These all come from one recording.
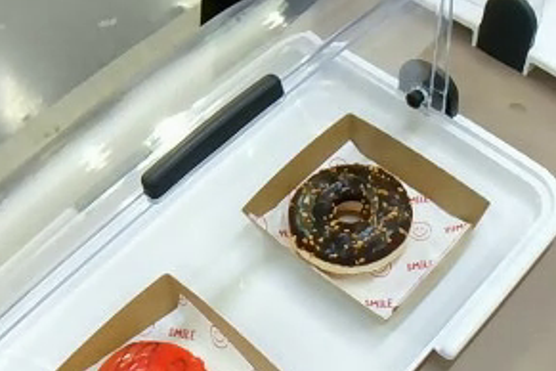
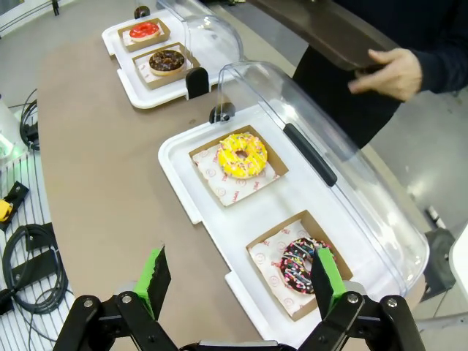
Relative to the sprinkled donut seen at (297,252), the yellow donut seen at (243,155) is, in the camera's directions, 8.4 cm to the left, 16.4 cm up and 10.8 cm forward.
